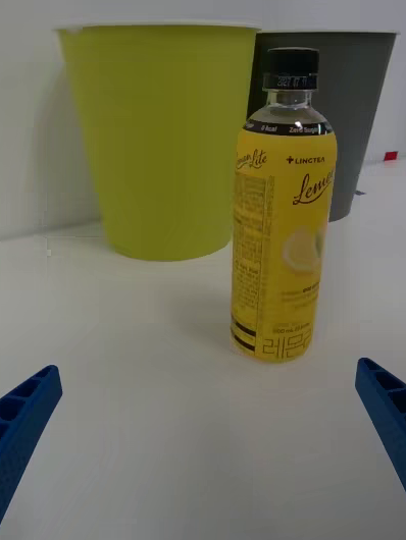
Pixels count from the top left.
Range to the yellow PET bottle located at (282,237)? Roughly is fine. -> Somewhere near 24 centimetres.
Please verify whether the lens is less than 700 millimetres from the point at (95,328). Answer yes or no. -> Yes.
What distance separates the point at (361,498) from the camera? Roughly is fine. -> The depth is 20 centimetres.
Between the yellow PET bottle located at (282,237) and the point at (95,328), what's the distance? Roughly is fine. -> They're about 18 centimetres apart.
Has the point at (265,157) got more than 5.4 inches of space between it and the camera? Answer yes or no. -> Yes.
